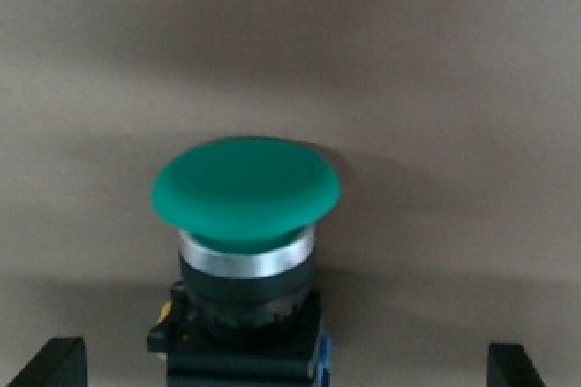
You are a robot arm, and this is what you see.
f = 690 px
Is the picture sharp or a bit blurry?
A bit blurry
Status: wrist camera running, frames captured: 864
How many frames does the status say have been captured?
864 frames
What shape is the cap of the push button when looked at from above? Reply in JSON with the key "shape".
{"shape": "round"}
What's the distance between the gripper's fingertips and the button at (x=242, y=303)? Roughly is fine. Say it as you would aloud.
Three centimetres
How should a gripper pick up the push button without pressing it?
Grip it by the sides of its dark body, keeping clear of the cap on top.
